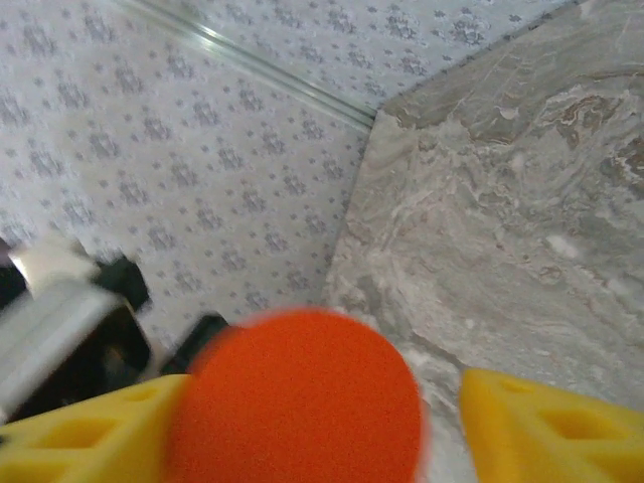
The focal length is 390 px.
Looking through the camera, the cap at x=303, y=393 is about 0.082 m away.
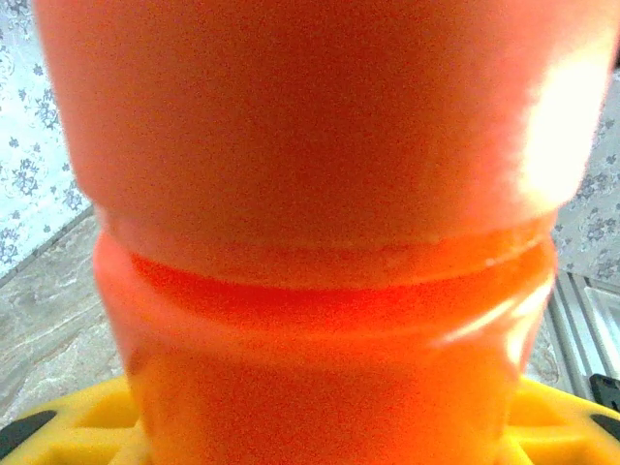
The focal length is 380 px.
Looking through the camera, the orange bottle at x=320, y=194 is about 0.042 m away.
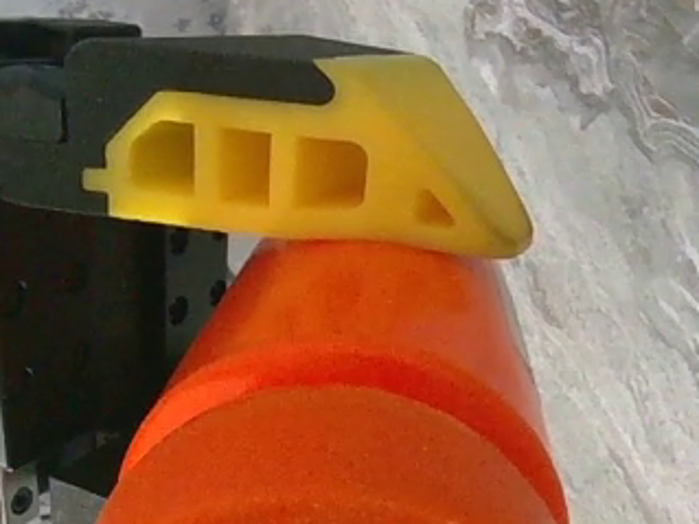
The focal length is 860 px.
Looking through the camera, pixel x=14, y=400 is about 0.151 m away.
